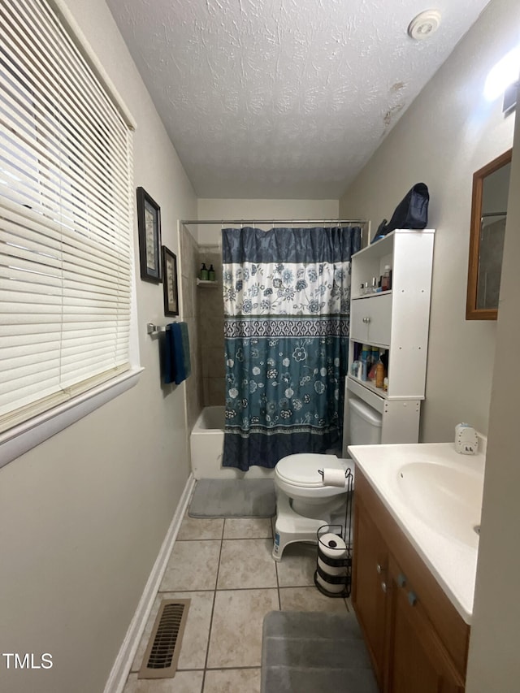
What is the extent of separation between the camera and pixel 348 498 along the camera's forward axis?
1.39 m

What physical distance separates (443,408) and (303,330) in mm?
1057

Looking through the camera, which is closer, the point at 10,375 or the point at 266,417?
the point at 10,375

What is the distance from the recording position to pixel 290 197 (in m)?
2.49

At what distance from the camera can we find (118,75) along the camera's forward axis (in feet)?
3.30

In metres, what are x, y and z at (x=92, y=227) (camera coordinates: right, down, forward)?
(-0.53, -0.38, 0.84)

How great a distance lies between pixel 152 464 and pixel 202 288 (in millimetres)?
1795

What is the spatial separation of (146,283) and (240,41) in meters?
1.04

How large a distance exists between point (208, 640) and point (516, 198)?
1.70m

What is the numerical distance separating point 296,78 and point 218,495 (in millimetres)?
2482

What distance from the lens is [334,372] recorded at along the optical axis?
2104 millimetres

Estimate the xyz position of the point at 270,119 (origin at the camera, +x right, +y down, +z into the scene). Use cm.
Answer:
(6, -124, 145)

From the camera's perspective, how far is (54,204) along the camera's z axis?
677mm

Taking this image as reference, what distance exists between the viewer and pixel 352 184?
7.16 ft

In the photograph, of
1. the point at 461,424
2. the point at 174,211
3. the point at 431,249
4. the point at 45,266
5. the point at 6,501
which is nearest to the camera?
the point at 6,501

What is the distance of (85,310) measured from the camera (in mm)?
806

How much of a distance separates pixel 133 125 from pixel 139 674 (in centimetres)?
212

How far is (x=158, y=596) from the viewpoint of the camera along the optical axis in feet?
4.21

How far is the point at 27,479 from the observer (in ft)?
1.98

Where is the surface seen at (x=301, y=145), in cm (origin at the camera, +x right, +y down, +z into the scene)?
(26, -127, 168)

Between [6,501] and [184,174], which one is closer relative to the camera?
[6,501]

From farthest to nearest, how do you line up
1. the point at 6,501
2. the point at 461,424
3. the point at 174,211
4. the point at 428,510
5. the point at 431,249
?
1. the point at 174,211
2. the point at 431,249
3. the point at 461,424
4. the point at 428,510
5. the point at 6,501

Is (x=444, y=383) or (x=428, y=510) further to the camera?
(x=444, y=383)
